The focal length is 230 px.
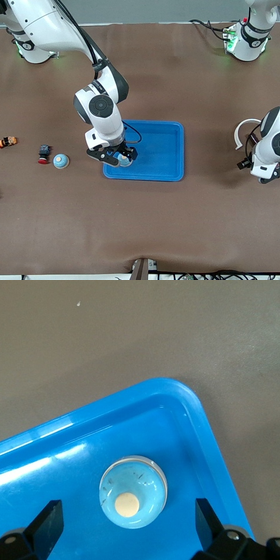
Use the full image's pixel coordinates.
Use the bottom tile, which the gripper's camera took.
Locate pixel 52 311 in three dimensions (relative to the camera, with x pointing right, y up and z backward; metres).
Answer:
(-0.089, 0.110, -0.229)

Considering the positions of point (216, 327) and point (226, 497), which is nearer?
point (226, 497)

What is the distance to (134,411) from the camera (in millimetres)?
207

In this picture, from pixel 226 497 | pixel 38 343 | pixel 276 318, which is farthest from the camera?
pixel 38 343

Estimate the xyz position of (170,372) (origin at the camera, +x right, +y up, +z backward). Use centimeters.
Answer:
(2.9, 4.5, -21.6)

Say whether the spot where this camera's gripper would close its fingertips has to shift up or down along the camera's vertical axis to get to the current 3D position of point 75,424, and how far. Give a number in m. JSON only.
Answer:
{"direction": "up", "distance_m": 0.057}

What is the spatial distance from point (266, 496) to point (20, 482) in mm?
246

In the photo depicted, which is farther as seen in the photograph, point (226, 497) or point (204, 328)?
point (204, 328)

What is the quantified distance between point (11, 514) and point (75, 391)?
0.482 feet

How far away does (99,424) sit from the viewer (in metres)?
0.21

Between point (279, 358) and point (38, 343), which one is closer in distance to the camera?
point (279, 358)

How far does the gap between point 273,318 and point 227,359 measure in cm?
5.5

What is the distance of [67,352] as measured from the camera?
0.748ft

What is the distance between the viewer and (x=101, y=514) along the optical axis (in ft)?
0.75

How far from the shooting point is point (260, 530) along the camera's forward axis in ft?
0.69

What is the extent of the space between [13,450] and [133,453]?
11.0cm

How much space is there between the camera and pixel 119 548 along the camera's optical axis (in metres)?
0.23

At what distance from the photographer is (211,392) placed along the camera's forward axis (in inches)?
8.36

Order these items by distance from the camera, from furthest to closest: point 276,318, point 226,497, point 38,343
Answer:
point 38,343, point 276,318, point 226,497

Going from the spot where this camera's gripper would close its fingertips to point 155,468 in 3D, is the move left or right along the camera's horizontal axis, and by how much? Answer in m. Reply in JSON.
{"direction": "right", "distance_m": 0.022}

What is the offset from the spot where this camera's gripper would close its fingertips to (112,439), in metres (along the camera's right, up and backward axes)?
(-0.019, 0.042, -0.060)

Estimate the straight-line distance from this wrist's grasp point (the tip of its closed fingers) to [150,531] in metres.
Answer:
0.08

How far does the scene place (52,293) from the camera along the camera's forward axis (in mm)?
228

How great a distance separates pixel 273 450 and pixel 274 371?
0.240 ft

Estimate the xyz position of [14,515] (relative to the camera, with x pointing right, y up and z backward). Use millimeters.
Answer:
(-132, -101, -238)

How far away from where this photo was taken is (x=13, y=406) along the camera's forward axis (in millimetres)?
237

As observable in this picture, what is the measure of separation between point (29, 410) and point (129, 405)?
114 mm
